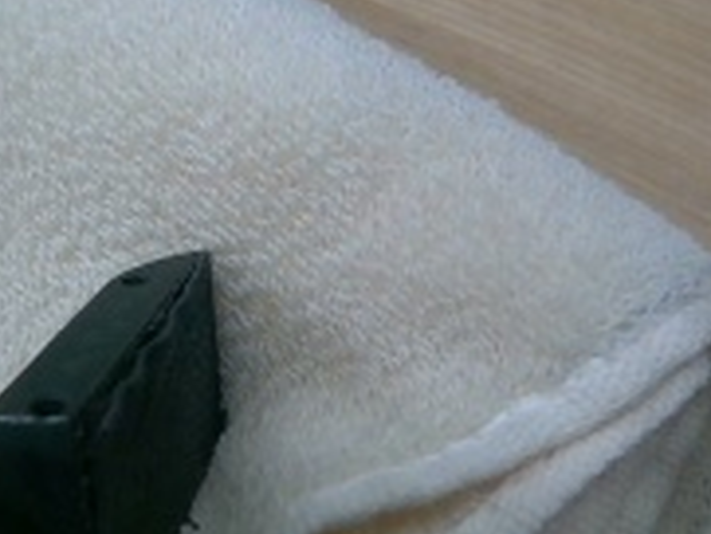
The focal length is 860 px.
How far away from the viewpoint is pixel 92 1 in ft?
0.329

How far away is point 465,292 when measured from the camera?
8.3 centimetres

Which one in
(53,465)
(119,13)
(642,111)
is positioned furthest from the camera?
(642,111)

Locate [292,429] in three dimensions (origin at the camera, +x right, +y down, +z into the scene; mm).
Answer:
(-6, 15, 81)

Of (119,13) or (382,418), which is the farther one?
(119,13)

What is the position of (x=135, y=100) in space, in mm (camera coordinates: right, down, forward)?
(-24, -19, 96)

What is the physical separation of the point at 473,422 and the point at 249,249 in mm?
29

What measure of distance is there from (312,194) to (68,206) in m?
0.026

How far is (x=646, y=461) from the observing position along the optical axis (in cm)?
8.1

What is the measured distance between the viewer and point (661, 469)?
0.268 feet

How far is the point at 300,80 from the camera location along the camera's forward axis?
0.095m

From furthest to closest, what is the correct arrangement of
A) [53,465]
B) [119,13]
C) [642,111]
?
1. [642,111]
2. [119,13]
3. [53,465]

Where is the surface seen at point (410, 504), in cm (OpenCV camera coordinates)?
(0.5, 2.1, 7.4)

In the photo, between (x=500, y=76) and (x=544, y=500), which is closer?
(x=544, y=500)

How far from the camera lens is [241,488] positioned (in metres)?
0.082

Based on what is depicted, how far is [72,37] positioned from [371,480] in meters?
0.061

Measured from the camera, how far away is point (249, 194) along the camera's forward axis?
0.092 m

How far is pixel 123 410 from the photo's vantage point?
0.220 ft

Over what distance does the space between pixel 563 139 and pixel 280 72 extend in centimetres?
6.8

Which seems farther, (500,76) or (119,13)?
(500,76)

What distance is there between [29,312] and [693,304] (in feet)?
0.212

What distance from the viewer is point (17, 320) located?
8.7cm
